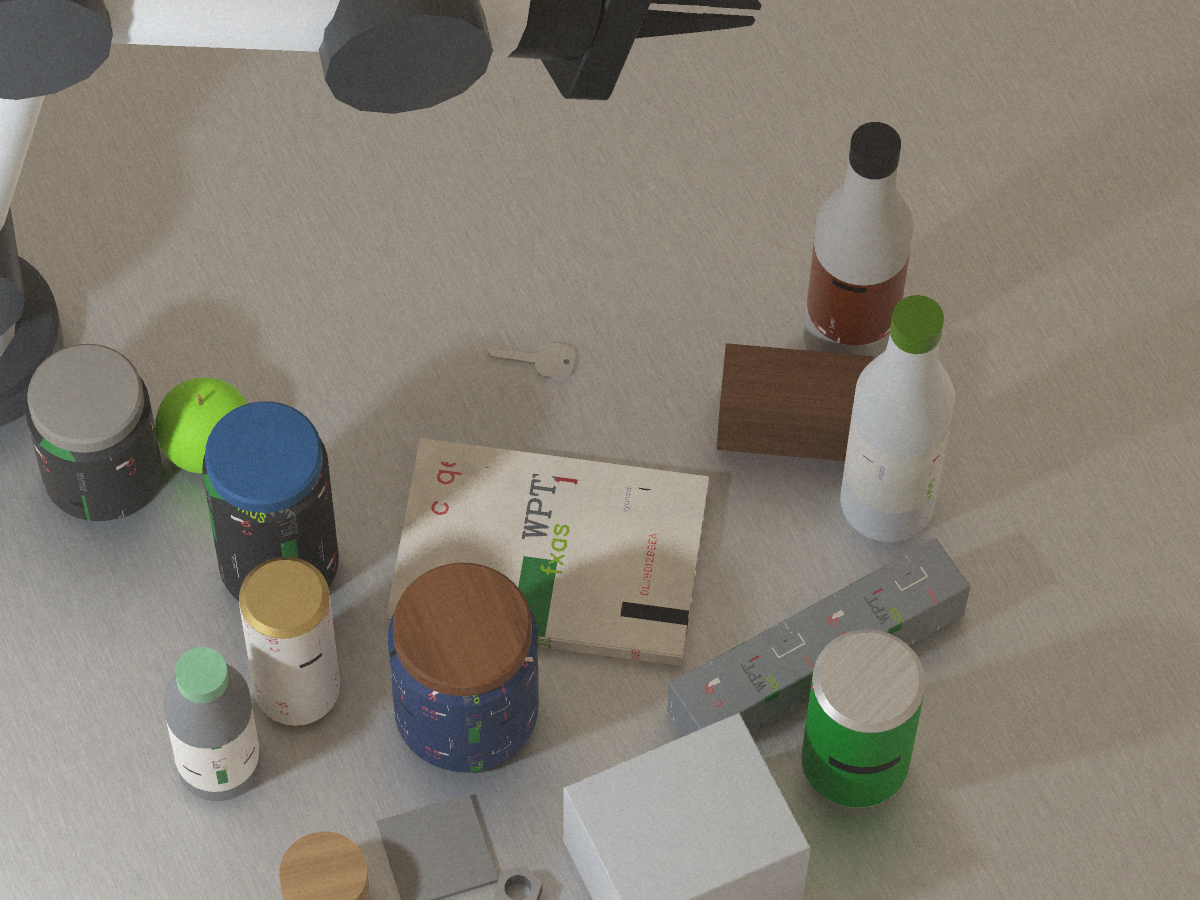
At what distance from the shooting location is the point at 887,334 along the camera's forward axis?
2.445 metres

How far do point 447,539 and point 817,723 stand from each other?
0.284 metres

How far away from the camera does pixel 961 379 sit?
2.475 m

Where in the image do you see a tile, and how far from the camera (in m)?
(437,850), 2.314 m

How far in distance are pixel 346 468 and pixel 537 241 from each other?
20.7cm

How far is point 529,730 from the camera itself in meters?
2.339

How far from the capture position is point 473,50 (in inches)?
85.67

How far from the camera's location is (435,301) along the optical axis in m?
2.498

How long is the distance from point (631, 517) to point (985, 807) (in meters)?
0.287

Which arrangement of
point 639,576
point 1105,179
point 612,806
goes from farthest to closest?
point 1105,179 > point 639,576 > point 612,806

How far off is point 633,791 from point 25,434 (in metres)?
0.483

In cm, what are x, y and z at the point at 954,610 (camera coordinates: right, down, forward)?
(21.9, 9.9, 237.8)

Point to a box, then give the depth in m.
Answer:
(687, 824), 2.239 m

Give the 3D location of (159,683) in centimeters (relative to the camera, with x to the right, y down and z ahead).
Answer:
(-27.1, 14.4, 236.9)

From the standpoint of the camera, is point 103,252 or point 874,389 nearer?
point 874,389

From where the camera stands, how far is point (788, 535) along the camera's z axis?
7.943 ft

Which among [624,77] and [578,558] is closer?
[578,558]

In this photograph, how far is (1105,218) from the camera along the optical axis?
253.3 cm

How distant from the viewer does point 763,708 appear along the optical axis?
233.3cm
